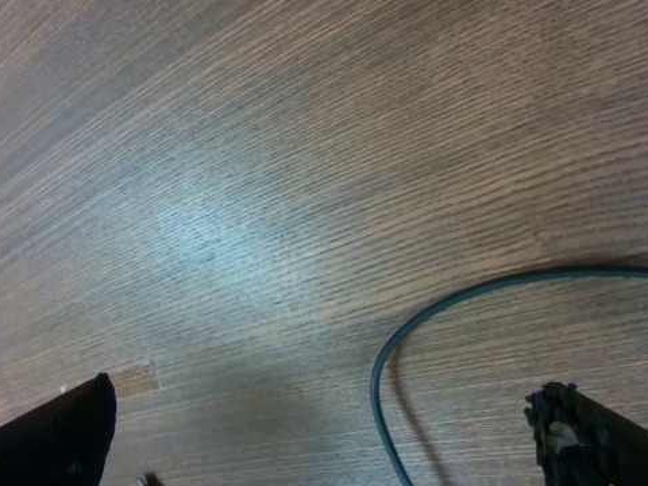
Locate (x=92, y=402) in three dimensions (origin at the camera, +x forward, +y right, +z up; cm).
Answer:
(8.6, -4.6, -3.2)

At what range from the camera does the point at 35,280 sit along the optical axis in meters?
0.286

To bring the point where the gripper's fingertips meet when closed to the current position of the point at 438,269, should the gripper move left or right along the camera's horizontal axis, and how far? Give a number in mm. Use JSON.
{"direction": "right", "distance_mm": 47}

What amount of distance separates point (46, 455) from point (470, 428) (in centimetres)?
16.2

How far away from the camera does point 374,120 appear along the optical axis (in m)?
0.186

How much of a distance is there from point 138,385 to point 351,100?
0.665 ft

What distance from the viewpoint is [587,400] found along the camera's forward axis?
3.15 inches

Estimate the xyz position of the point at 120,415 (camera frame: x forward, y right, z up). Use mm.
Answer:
(268, -125, -106)

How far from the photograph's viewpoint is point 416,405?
193mm

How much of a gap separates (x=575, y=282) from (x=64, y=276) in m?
0.281

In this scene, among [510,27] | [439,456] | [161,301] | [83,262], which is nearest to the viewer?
[510,27]

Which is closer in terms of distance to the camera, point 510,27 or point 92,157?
point 510,27

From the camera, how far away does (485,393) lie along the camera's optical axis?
0.181 meters

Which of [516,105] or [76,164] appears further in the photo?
[76,164]

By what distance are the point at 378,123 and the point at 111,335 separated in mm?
201

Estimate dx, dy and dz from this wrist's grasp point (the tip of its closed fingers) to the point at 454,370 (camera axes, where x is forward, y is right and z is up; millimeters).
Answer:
(90, 55, -19)

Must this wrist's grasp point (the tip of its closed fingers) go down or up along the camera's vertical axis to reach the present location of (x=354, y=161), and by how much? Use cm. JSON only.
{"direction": "up", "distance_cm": 7.0}

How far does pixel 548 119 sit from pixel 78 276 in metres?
0.267

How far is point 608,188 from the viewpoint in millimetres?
155

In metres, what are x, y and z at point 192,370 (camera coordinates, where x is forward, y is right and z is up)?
(0.241, -0.072, -0.070)

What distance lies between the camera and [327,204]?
0.199 meters

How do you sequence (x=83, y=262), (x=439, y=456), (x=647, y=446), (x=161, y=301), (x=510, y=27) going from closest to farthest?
(x=647, y=446), (x=510, y=27), (x=439, y=456), (x=161, y=301), (x=83, y=262)

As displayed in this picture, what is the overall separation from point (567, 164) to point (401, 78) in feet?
0.237

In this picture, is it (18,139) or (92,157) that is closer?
(92,157)

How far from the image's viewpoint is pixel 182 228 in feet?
0.764

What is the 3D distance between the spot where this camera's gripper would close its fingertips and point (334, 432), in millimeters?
129

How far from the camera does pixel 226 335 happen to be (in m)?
0.230
